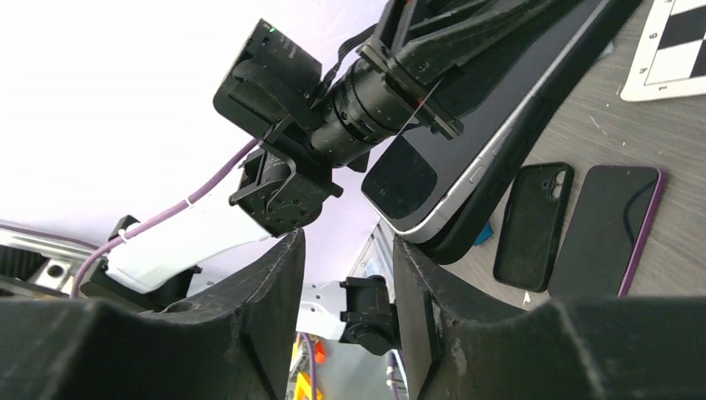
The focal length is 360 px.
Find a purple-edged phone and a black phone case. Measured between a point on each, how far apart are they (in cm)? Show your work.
Purple-edged phone: pixel (621, 192), depth ≈ 33.8 cm
Black phone case: pixel (535, 210), depth ≈ 42.4 cm
Offset across the image ≈ 4.4 cm
Depth offset = 42.4 − 33.8 = 8.6 cm
Straight-line distance = √(offset across the image² + depth offset²) = √(4.4² + 8.6²) = 9.7 cm
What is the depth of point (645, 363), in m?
0.03
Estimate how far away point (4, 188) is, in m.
0.63
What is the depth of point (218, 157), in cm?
66.4
